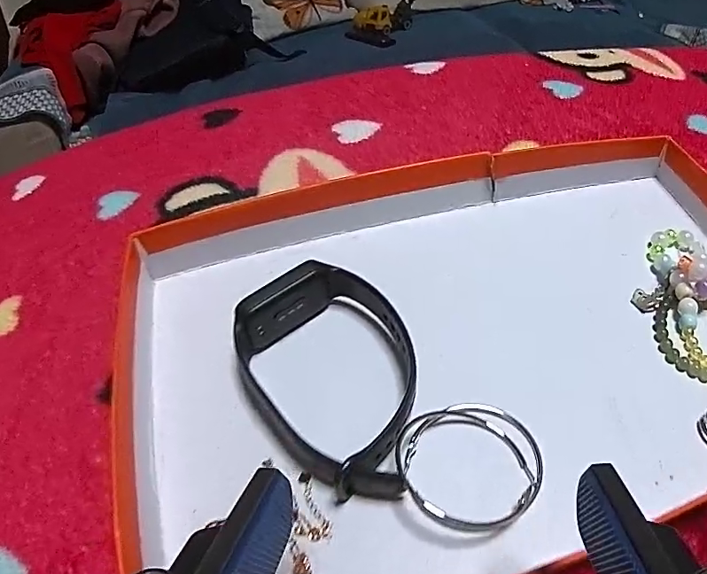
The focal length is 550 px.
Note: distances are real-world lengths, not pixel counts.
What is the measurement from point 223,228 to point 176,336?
5.6 cm

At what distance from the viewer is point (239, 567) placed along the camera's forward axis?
0.090m

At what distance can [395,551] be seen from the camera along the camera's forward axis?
0.166m

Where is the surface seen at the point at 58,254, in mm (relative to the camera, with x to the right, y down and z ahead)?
(-185, -23, 305)

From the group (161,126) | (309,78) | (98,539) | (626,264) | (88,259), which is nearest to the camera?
(98,539)

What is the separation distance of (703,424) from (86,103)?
1.346 m

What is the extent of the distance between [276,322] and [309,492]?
2.83 inches

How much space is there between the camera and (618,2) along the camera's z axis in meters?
1.534

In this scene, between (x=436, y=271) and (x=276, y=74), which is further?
(x=276, y=74)

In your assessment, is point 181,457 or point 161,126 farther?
point 161,126

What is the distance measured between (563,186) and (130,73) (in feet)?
4.084

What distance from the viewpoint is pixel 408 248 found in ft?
0.861

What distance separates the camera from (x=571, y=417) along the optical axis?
192mm

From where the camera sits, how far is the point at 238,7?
1.275 metres

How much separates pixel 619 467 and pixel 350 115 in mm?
285

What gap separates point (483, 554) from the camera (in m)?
0.161

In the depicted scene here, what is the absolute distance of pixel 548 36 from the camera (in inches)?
50.62

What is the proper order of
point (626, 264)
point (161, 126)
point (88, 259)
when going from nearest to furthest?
point (626, 264) → point (88, 259) → point (161, 126)

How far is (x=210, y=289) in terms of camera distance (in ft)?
0.842

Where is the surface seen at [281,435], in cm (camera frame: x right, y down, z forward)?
(-2.8, 5.6, 20.0)

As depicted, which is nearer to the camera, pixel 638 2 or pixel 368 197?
pixel 368 197

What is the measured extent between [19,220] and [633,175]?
414 millimetres

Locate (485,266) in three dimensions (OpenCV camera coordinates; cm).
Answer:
(6.2, -1.0, 25.0)
